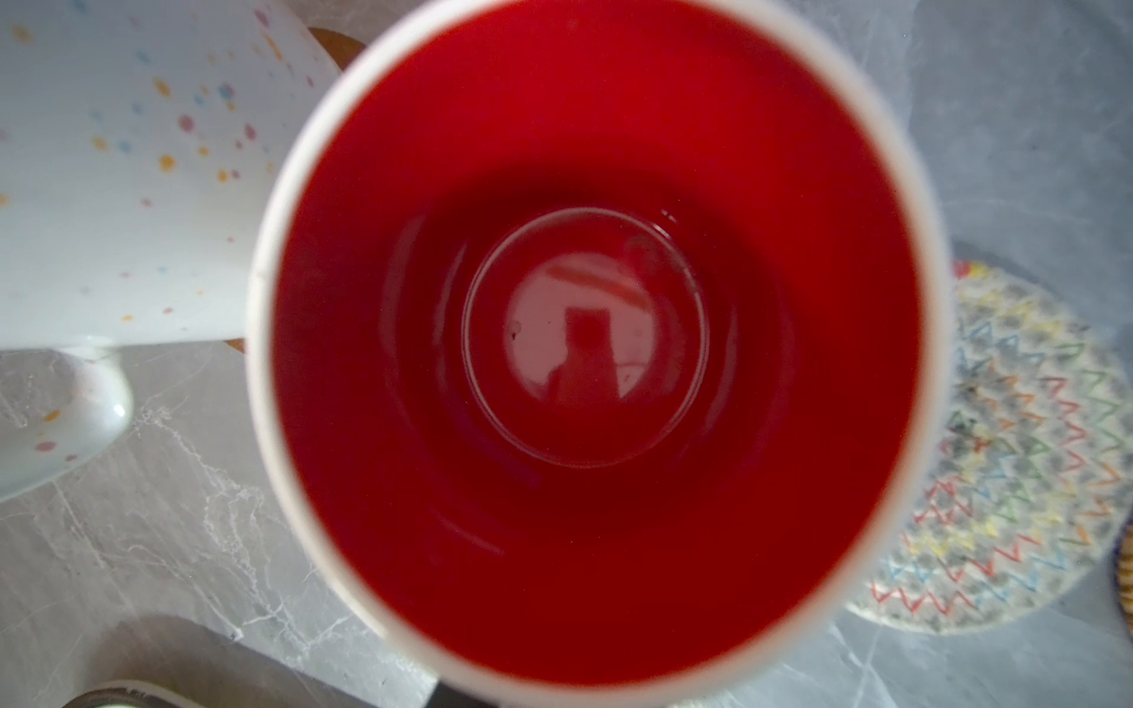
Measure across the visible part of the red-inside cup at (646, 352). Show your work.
True span ≈ 8.2 cm
Endpoints: (248, 352), (945, 352)
Span in pixels = 945 - 248 = 697 px
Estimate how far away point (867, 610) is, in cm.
12.3
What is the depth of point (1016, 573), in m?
0.117
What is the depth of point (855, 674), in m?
0.130
